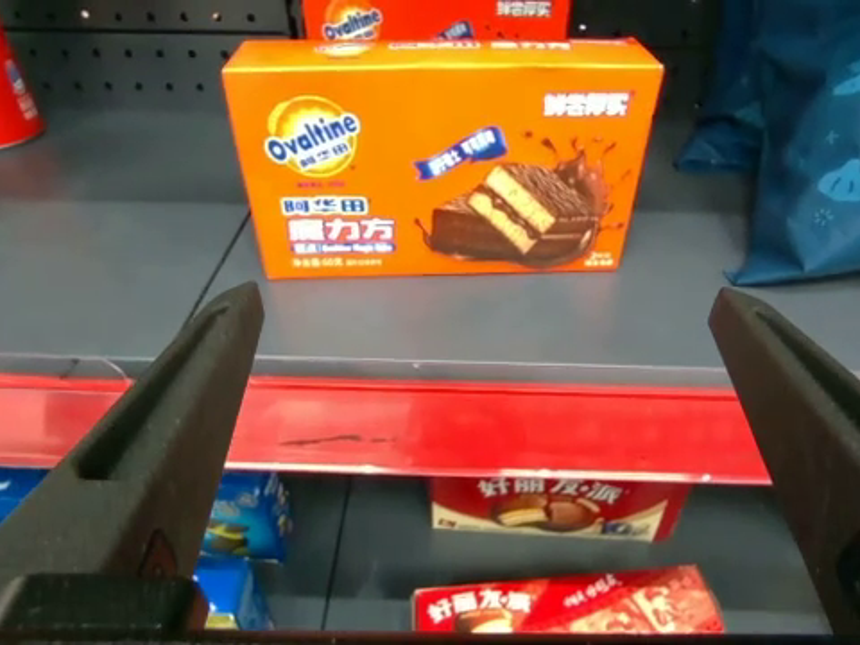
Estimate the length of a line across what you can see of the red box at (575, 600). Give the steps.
True size ≈ 25.9 cm
Edges: (412, 600), (713, 600)
Size in pixels = 713 - 412 = 301 px
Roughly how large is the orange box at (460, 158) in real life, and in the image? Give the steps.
True size ≈ 18.5 cm
Edges: (241, 160), (642, 158)
Size in pixels = sqrt((642 - 241)^2 + (160 - 158)^2) = 401 px
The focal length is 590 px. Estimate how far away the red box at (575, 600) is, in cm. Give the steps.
Distance from the camera = focal length * true size / size in pixels = 590 * 25.9 / 301 = 50.8 cm
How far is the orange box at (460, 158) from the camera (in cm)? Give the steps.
Distance from the camera = focal length * true size / size in pixels = 590 * 18.5 / 401 = 27.2 cm
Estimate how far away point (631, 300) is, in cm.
29.4
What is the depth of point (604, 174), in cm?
28.3
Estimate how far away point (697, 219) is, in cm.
36.3
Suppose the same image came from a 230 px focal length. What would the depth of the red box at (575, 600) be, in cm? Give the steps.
Distance from the camera = focal length * true size / size in pixels = 230 * 25.9 / 301 = 19.8 cm
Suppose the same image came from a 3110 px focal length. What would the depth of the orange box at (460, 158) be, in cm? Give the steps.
Distance from the camera = focal length * true size / size in pixels = 3110 * 18.5 / 401 = 143.5 cm
